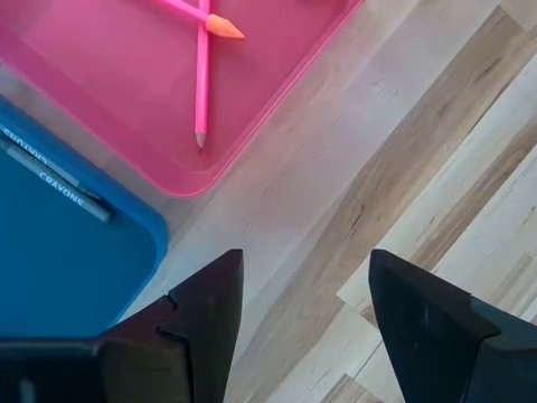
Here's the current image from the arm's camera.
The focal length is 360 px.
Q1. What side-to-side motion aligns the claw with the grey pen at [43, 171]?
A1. left: 16 cm

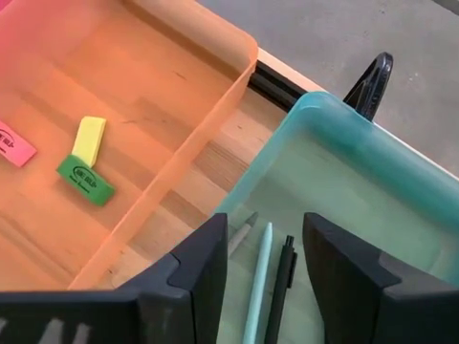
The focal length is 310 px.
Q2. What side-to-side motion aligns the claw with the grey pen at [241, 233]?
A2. left: 1 cm

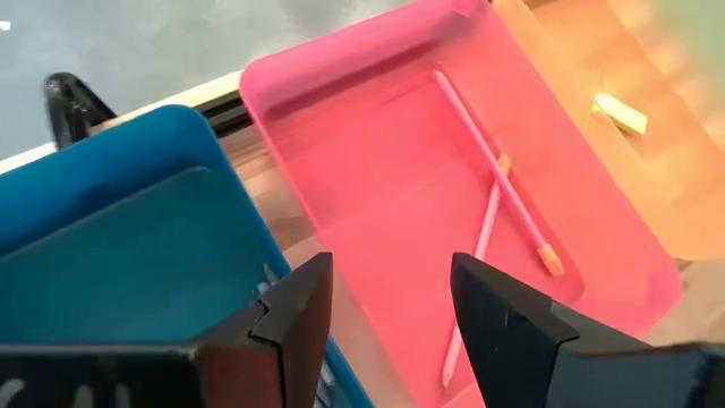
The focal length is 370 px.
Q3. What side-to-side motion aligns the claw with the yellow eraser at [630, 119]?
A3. right: 23 cm

